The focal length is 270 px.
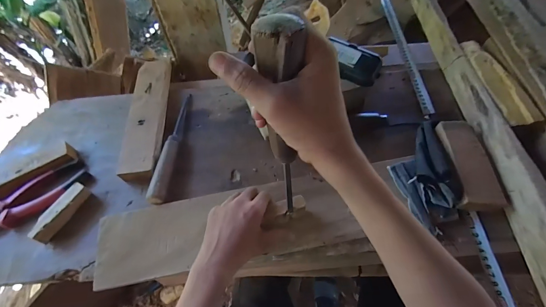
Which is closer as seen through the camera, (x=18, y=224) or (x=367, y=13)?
(x=18, y=224)

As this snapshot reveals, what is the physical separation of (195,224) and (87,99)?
40.7cm

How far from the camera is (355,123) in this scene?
474 millimetres

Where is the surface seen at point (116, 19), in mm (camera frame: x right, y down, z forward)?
(-471, -404, 807)

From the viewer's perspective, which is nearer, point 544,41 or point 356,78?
point 356,78

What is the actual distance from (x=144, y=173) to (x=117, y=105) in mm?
205

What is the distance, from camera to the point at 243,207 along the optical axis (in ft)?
1.05

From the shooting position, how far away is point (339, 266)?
1.440ft

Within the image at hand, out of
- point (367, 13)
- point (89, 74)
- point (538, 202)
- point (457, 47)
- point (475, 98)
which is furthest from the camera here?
point (367, 13)

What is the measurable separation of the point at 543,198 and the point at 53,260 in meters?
0.66

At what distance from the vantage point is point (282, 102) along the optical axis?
0.17 metres

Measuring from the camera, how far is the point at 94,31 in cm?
73.0

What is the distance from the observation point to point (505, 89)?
44.2cm

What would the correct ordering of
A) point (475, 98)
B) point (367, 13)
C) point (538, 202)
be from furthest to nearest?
point (367, 13) > point (475, 98) > point (538, 202)

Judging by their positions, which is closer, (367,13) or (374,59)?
(374,59)

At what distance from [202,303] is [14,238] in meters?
0.34

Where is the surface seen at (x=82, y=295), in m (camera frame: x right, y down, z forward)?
(-0.565, 0.422, 0.798)

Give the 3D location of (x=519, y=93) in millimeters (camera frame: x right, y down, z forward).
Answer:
(396, -96, 431)

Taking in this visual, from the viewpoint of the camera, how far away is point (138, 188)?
0.44m

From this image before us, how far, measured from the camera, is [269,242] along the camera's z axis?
35.1 centimetres

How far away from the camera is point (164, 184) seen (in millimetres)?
410

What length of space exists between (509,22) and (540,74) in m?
0.15

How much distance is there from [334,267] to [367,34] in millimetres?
1588
